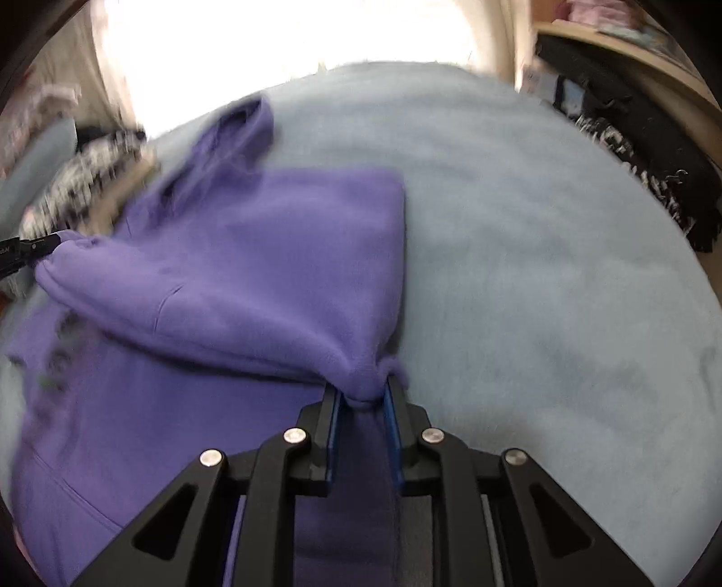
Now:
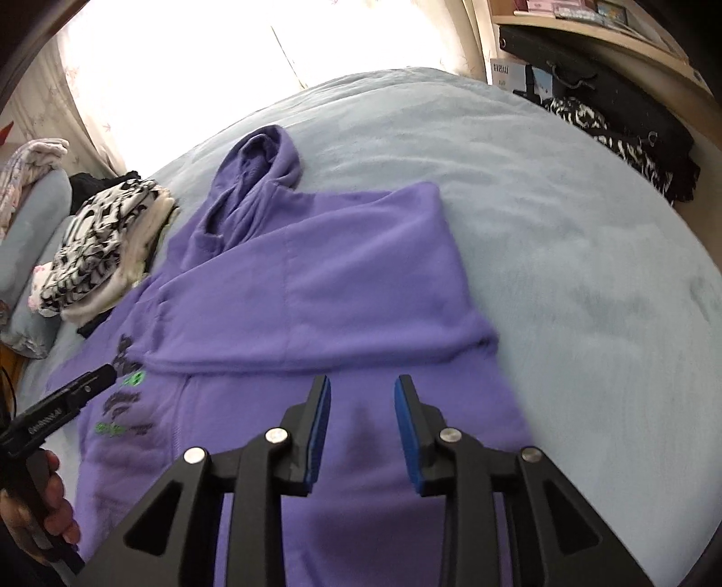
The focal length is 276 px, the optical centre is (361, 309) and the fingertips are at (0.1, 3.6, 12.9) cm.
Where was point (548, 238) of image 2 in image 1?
[524, 259]
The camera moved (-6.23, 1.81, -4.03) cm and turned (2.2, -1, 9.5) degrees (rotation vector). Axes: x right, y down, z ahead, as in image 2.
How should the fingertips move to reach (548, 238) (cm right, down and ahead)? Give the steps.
In image 1: (524, 259)
Lens distortion: too large to triangulate
Depth ~ 20.8 cm
Right of the camera ~ 17.3 cm
Down from the camera ~ -6.6 cm
Offset = (right, down, depth) - fingertips = (17.3, -6.6, 20.8) - (0.1, 3.6, 12.9) = (17.2, -10.2, 7.9) cm
Between the fingers? no
